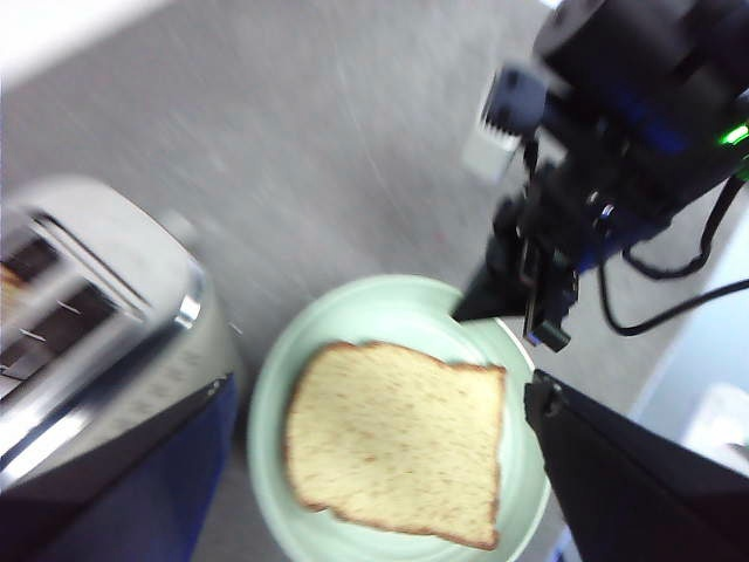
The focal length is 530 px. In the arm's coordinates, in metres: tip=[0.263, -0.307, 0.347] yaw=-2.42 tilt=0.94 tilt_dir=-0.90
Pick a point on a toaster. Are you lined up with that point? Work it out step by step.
Toaster: at (95, 305)
Going straight down, the gripper lands at: (355, 552)
Error right in the picture ≈ -0.159 m
Error up in the picture ≈ 0.112 m
Picture right, in the arm's axes = (cos(yaw), sin(yaw)) = (cos(-2.42), sin(-2.42)) = (-0.751, -0.661)
Picture up, in the arm's axes = (-sin(yaw), cos(yaw)) = (0.661, -0.751)
Move = error right × picture right + error up × picture up = -0.159 × (-0.751, -0.661) + 0.112 × (0.661, -0.751) = (0.193, 0.021) m
New position = tip + move = (0.263, -0.307) + (0.193, 0.021) = (0.456, -0.286) m
Length of the move = √(0.193² + 0.021²) = 0.194 m
Lined up (within 0.02 m)? 0.194 ≥ 0.02, so no
